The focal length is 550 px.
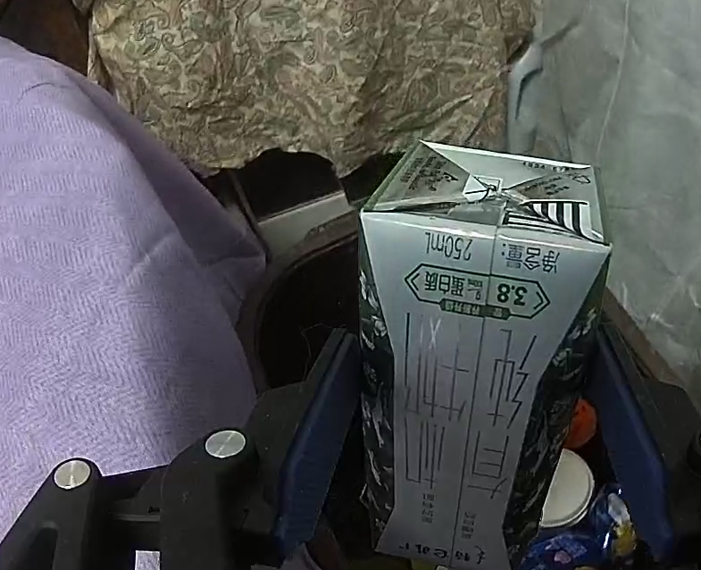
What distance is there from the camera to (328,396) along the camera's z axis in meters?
0.101

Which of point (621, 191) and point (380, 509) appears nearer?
point (380, 509)

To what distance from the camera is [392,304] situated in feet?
0.344

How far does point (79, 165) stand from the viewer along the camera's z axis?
180mm

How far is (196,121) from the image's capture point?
2.215 ft

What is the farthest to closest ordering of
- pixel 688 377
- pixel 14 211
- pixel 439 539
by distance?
pixel 688 377 > pixel 14 211 > pixel 439 539

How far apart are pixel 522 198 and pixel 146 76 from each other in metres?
0.622

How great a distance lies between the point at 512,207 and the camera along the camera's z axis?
0.099 m

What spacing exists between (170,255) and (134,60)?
1.742ft

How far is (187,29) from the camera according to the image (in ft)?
1.885

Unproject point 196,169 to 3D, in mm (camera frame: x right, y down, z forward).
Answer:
(-217, -151, 729)

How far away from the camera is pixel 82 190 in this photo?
0.568ft

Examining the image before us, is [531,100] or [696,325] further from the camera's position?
[531,100]

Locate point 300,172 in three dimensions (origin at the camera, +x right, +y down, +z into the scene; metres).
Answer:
(-0.081, -0.173, 0.853)

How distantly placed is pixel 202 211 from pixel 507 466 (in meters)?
0.267

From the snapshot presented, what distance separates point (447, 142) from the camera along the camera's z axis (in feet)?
2.760

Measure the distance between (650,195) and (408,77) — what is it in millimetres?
401

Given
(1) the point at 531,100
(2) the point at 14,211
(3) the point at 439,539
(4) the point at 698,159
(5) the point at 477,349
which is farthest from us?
(1) the point at 531,100

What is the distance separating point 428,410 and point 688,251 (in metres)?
0.420

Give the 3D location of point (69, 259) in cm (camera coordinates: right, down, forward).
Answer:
(-8.9, -0.4, 15.7)

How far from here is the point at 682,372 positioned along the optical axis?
51.5 centimetres

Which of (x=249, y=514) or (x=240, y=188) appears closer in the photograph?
(x=249, y=514)

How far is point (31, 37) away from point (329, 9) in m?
0.392
